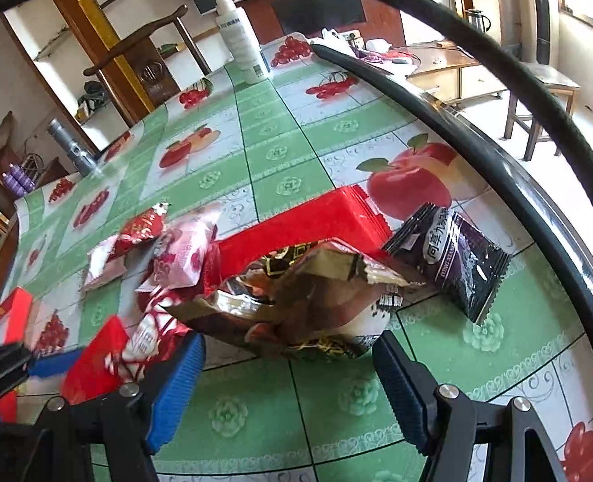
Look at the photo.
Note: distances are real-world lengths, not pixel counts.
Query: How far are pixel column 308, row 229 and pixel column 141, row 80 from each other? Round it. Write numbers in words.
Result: forty-two inches
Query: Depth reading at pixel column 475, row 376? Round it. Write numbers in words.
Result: four inches
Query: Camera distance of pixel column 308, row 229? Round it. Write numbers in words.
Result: six inches
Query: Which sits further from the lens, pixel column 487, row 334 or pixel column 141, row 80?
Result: pixel column 141, row 80
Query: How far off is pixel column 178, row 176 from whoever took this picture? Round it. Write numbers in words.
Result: eleven inches
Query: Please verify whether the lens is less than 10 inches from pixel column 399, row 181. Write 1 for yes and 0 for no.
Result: 1
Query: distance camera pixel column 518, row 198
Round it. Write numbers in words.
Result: five inches
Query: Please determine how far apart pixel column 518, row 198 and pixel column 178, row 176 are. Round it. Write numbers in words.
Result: twelve inches
